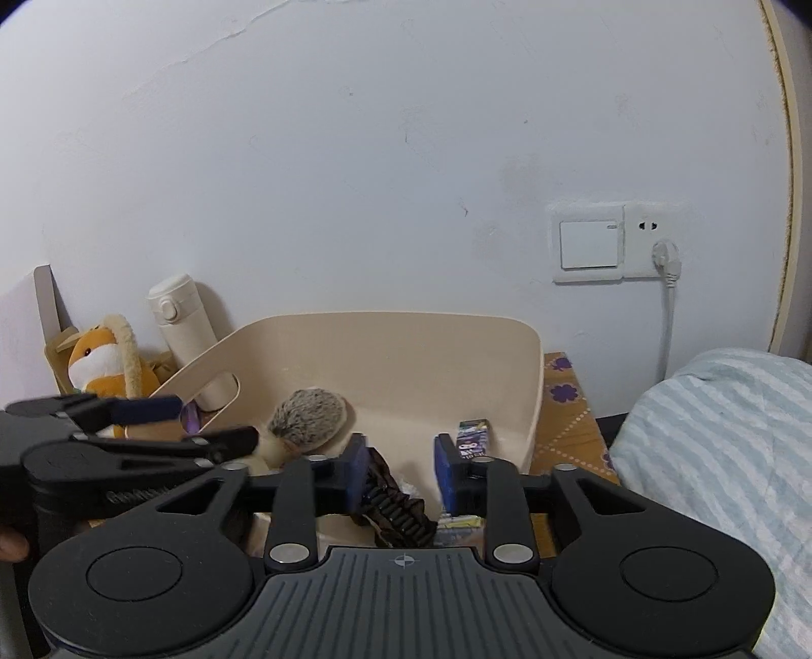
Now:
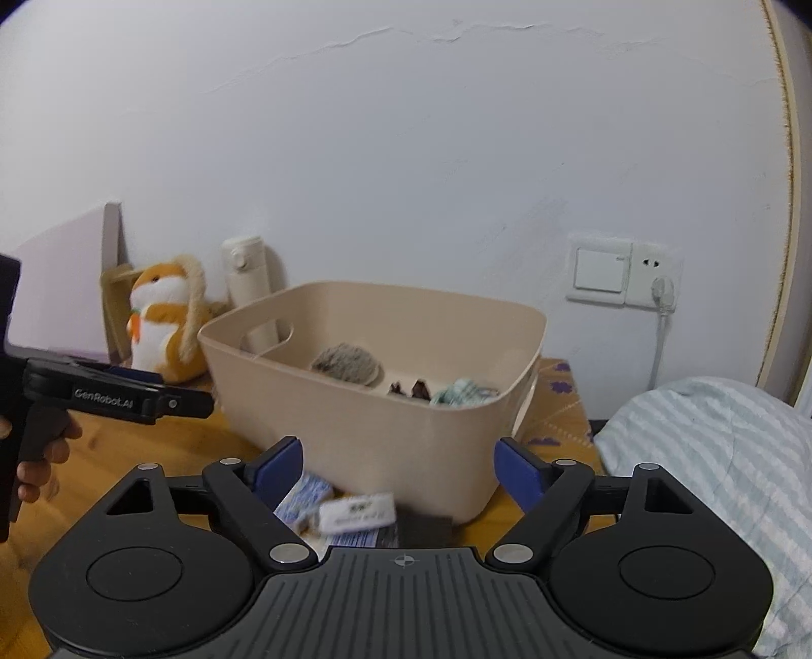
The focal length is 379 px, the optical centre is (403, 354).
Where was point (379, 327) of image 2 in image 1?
[337, 362]
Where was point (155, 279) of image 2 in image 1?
[87, 352]
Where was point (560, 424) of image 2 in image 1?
[570, 449]
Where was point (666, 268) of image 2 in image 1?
[666, 229]
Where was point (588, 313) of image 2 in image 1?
[582, 296]
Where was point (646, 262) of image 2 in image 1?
[642, 226]
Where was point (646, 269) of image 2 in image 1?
[643, 234]
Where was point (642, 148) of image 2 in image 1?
[619, 91]
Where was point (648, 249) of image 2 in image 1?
[643, 210]
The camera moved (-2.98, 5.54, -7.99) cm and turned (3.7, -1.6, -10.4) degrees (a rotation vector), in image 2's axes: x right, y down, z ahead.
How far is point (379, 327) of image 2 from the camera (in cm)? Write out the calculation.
In image 1: (337, 362)
Lens distortion: small
Without the rotation = (337, 362) rotated by (-3.7, 1.6, 10.4) degrees = (345, 375)
Parallax in y = 375 - 327 = 48 px
Pixels from centre = 375 - 354 = 21 px
Depth = (focal length * move down - pixels from centre * move ahead) / parallax = (379 * 5.54 - 21 * (-7.99)) / 48 = (2099.66 - (-167.79)) / 48 = 2267.45 / 48 = 47.2 cm
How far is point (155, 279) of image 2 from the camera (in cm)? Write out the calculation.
In image 1: (87, 352)
Lens distortion: too large to triangulate
Estimated depth ~ 44.4 cm
